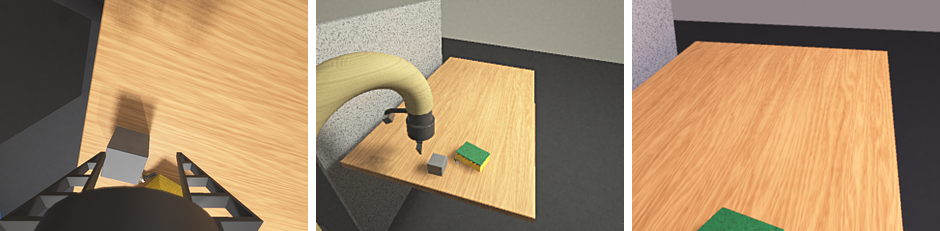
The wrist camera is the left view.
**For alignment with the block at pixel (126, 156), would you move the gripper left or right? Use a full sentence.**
Compared with the jaws, the block at pixel (126, 156) is off to the left.

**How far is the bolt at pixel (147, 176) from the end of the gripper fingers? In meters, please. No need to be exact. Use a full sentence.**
The distance separating the bolt at pixel (147, 176) from the fingertips is 0.14 m.

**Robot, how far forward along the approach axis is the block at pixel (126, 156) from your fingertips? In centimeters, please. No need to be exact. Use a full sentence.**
The remaining forward travel before the fingers are even with the block at pixel (126, 156) is 3 cm.

